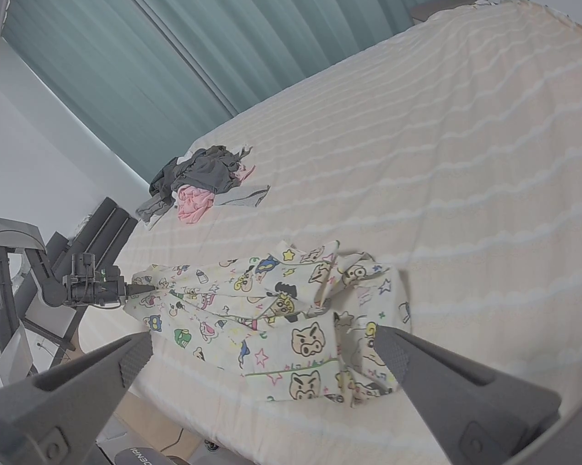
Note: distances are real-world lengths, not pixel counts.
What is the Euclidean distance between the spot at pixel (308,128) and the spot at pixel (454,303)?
Just about 653 millimetres.
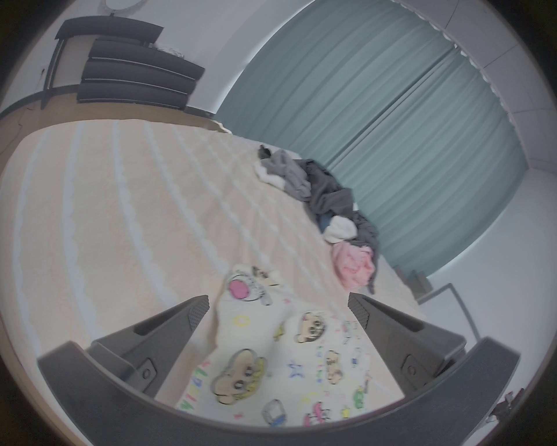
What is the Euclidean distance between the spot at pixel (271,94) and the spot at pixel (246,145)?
Just about 1326 millimetres.
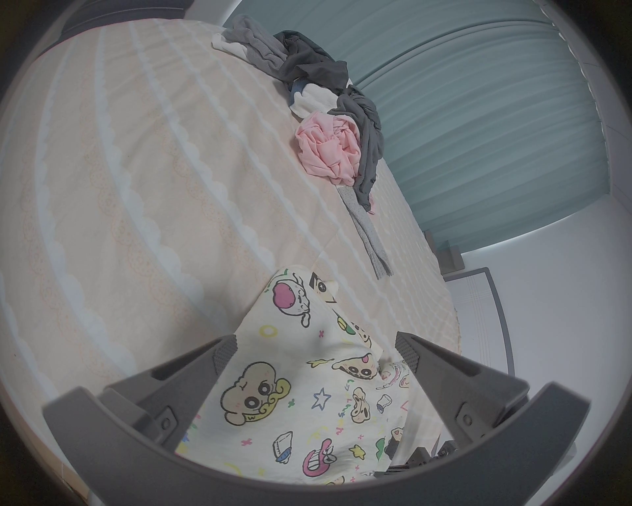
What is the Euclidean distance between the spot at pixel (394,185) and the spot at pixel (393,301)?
Just about 762 millimetres.
